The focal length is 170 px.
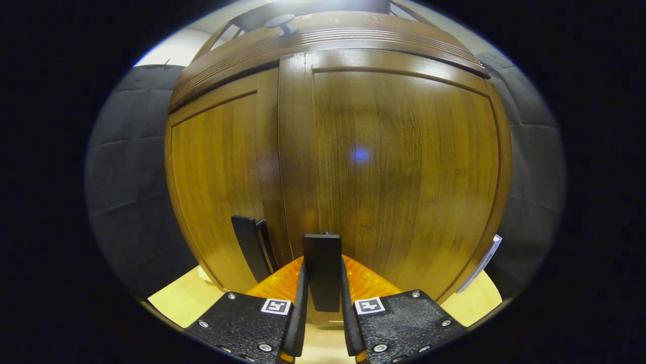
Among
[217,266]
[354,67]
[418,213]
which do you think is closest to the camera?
[354,67]

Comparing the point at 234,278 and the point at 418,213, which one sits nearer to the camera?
the point at 418,213

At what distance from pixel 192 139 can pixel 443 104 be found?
32.0 centimetres

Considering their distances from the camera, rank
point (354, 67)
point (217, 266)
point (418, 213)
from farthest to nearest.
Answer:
point (217, 266)
point (418, 213)
point (354, 67)

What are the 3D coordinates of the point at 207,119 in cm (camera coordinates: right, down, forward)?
(-15.9, -10.4, 15.9)

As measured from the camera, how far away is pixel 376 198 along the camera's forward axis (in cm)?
14.3

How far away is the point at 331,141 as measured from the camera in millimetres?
135

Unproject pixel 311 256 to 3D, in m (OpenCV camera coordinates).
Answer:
(-0.011, 0.066, 0.122)

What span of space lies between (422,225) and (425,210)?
2.0 centimetres

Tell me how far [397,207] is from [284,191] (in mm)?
108

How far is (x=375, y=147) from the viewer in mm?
130

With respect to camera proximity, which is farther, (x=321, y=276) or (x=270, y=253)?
(x=270, y=253)

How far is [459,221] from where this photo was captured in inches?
5.19

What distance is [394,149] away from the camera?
12.7 centimetres

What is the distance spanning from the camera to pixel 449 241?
14.0 cm

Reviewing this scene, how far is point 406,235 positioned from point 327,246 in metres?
0.088

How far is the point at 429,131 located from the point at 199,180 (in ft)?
0.975

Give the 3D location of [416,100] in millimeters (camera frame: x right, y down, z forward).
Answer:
(84, -88, 110)

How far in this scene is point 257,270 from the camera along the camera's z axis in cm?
17.0

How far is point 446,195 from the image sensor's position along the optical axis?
12.9cm

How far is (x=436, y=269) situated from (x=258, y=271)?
243mm

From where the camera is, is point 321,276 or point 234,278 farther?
point 234,278

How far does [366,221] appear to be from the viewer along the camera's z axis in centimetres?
15.0
